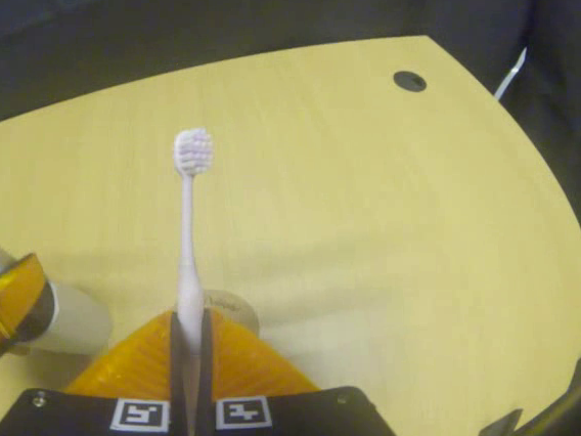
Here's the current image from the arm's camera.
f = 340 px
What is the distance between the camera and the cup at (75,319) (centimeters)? 22.0 centimeters
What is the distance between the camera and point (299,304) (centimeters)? 31.3 centimeters
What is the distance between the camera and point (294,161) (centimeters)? 39.9 centimeters
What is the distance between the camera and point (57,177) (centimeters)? 39.0 centimeters
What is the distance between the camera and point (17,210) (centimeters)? 35.8 centimeters
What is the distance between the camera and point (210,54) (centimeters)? 49.0 centimeters
